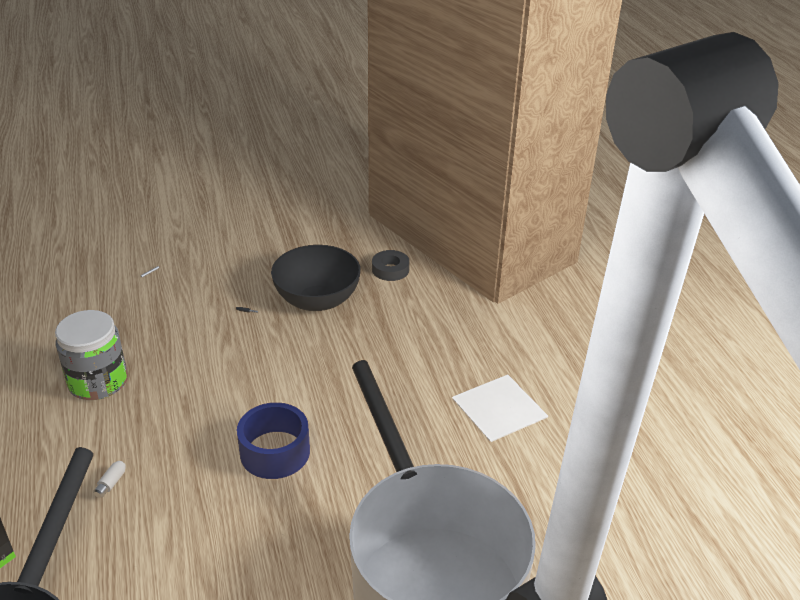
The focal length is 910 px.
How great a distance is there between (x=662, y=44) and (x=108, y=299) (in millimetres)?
1597

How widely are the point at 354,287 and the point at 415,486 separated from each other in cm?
44.7

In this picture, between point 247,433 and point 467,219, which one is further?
point 467,219

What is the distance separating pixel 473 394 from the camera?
1.313 meters

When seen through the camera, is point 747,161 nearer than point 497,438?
Yes

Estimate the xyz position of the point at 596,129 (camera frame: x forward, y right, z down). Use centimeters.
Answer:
(141.9, 30.7, -26.6)

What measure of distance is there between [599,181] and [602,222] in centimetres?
15.0

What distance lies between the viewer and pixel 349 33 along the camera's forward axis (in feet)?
7.809

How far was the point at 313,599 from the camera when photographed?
1.045 metres

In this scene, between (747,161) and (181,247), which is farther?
(181,247)

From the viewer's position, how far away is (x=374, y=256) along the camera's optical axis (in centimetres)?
155.2

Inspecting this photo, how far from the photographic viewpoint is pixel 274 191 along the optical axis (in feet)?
5.741

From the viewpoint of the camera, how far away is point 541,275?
1.527 meters

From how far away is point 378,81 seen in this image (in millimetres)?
1504

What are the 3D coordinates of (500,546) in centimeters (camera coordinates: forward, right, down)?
(108.2, 12.0, 29.3)

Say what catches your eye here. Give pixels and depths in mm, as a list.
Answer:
- plug (109,479): 1156 mm

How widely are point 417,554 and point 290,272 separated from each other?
57.7cm

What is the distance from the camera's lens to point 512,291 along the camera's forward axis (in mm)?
1494
